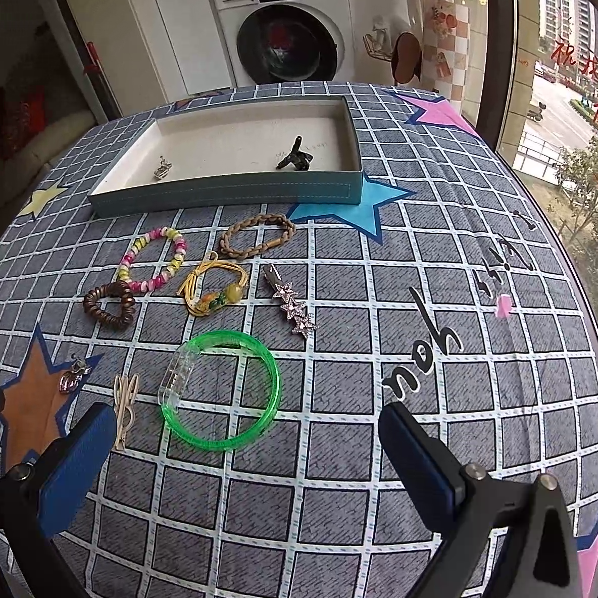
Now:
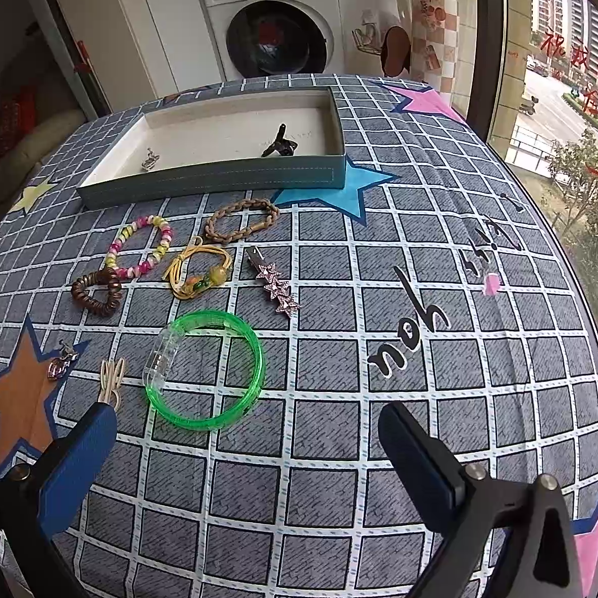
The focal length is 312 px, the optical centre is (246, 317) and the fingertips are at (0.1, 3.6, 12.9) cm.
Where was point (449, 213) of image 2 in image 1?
[464, 231]
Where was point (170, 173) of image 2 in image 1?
[184, 184]
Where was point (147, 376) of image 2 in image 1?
[163, 395]
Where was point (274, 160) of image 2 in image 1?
[291, 175]
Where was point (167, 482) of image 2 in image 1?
[181, 499]
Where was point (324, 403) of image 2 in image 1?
[338, 425]
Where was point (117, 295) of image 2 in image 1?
[130, 310]
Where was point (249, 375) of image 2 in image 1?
[265, 396]
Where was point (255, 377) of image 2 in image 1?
[272, 398]
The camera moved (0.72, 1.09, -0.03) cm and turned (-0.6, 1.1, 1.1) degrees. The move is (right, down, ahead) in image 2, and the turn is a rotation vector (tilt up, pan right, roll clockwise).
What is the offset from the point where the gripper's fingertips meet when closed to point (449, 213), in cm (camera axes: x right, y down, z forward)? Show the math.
Same point in image 1: (464, 231)
Lens distortion: too large to triangulate
Depth ≈ 22.3 cm
Right of the camera ≈ 18.2 cm
Down from the camera ≈ -9.3 cm
From the fingertips = (right, down, depth) − fingertips = (18.2, -9.3, 22.3) − (0.1, 3.6, 12.9) = (18.1, -12.9, 9.4) cm
Between the fingers? no
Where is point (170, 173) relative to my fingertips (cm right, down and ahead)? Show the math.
Same point in image 1: (184, 184)
Lens distortion: too large to triangulate
Depth ≈ 27.3 cm
Right of the camera ≈ -7.3 cm
Down from the camera ≈ -13.9 cm
From the fingertips = (right, down, depth) − fingertips = (-7.3, -13.9, 27.3) − (0.1, 3.6, 12.9) = (-7.4, -17.5, 14.4) cm
Between the fingers? no
